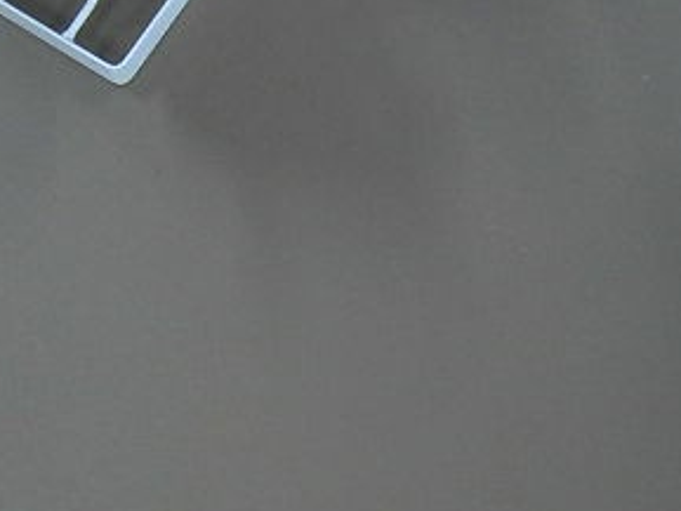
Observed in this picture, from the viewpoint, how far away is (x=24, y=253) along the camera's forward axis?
440 mm

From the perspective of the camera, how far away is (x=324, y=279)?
0.438 metres

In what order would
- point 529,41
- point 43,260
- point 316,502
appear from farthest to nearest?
point 529,41 → point 43,260 → point 316,502

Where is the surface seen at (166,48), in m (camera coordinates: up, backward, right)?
(0.085, -0.466, -0.072)

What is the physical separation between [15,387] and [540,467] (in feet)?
0.674

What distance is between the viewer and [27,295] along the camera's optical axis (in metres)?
0.435

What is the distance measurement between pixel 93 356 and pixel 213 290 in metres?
0.053

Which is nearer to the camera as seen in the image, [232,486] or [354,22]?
[232,486]

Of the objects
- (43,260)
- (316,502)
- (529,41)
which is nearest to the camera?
(316,502)

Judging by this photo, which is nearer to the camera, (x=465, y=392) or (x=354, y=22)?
(x=465, y=392)

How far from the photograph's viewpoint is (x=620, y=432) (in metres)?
0.421

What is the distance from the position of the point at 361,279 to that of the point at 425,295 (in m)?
0.026

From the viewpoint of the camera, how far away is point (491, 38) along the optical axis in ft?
1.539

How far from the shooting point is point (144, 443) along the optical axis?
418 mm

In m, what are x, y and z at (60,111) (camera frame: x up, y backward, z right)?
(0.058, -0.457, -0.113)

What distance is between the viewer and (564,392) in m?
0.426

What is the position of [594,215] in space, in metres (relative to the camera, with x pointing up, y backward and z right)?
(0.016, -0.447, 0.104)

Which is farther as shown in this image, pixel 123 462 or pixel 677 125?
pixel 677 125

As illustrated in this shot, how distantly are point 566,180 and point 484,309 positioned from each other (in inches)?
2.57

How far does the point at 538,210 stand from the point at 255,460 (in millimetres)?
152

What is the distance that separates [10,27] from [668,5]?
27.5cm

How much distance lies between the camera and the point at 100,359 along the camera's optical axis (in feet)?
1.403

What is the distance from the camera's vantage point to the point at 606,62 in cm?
46.7
